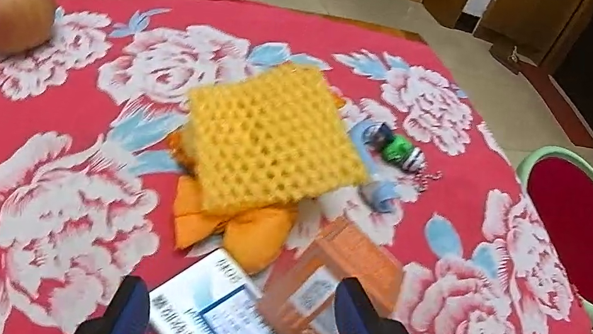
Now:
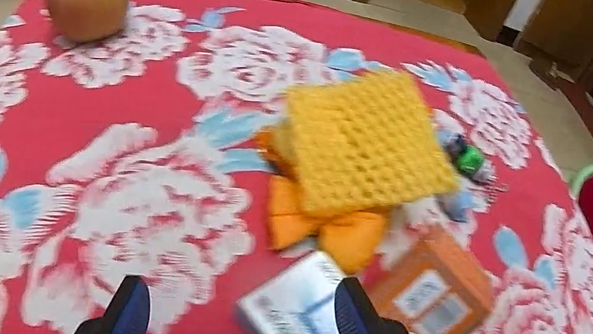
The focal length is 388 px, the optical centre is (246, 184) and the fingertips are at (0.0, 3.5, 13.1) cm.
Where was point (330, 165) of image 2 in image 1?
[230, 163]
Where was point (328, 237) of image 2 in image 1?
[230, 234]
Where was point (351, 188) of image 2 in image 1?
[250, 185]
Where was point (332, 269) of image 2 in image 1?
[232, 267]
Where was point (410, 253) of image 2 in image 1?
[308, 248]
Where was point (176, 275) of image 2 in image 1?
[86, 277]
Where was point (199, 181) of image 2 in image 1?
[110, 185]
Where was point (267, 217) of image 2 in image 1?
[173, 217]
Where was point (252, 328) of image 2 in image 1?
[154, 327]
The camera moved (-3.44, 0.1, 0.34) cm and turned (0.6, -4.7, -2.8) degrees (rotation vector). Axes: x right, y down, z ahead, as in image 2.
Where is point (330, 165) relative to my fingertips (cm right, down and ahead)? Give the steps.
Same point in image 1: (230, 163)
Lens distortion: small
Corrected for the turn = (230, 163) rotated by (-0.6, 4.7, 2.8) degrees = (263, 167)
Shift in x = 263 − 330 = -67 px
Pixels from centre = 263 − 246 = 17 px
Depth = (focal length × move right − pixels from centre × move ahead) / shift = (388 × (-3.44) − 17 × 0.34) / (-67) = (-1334.72 − 5.78) / (-67) = -1340.5 / (-67) = 20.0 cm
Right of the camera = (x − centre x) × depth / focal length = (330 − 246) × 20.0 / 388 = 4.3 cm
Down from the camera = (y − centre y) × depth / focal length = (165 − 184) × 20.0 / 388 = -1.0 cm
From the fingertips = (right, down, depth) − fingertips = (4.3, -1.0, 20.0) − (0.0, 3.5, 13.1) = (4.3, -4.5, 6.9) cm
Would the fingertips close on that exact spot? no
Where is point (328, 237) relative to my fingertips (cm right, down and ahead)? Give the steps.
Same point in image 1: (230, 234)
Lens distortion: small
Corrected for the turn = (230, 234) rotated by (-0.6, 4.7, 2.8) degrees = (259, 238)
Shift in x = 259 − 328 = -69 px
Pixels from centre = 259 − 246 = 13 px
Depth = (focal length × move right − pixels from centre × move ahead) / shift = (388 × (-3.44) − 13 × 0.34) / (-69) = (-1334.72 − 4.42) / (-69) = -1339.14 / (-69) = 19.4 cm
Right of the camera = (x − centre x) × depth / focal length = (328 − 246) × 19.4 / 388 = 4.1 cm
Down from the camera = (y − centre y) × depth / focal length = (237 − 184) × 19.4 / 388 = 2.6 cm
From the fingertips = (right, down, depth) − fingertips = (4.1, 2.6, 19.4) − (0.0, 3.5, 13.1) = (4.1, -0.9, 6.3) cm
Would the fingertips close on that exact spot? no
